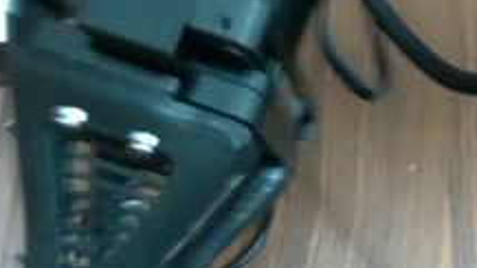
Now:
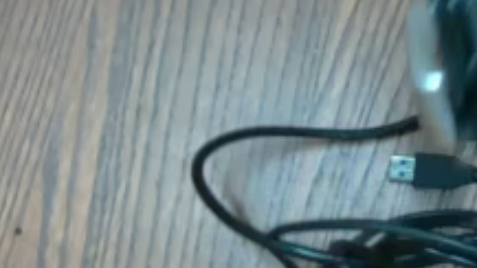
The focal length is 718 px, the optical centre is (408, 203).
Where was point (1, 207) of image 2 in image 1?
out of view
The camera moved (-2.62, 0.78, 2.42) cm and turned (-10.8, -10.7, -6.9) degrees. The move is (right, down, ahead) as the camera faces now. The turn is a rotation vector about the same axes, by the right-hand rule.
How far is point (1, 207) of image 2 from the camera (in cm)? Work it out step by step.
In image 1: out of view, so can't triangulate
Depth by eye: about 34.5 cm
